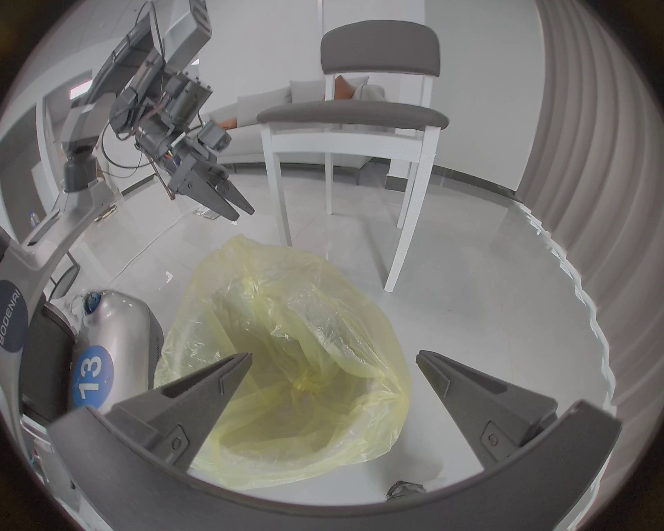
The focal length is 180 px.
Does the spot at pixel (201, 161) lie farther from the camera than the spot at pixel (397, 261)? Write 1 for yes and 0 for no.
0
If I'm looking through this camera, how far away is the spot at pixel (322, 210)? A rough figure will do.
88 cm
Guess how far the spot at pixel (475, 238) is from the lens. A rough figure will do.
72 cm
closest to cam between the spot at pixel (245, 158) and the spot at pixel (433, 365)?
the spot at pixel (433, 365)
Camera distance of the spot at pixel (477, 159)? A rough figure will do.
121 cm
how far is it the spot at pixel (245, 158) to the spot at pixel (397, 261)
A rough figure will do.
155 cm
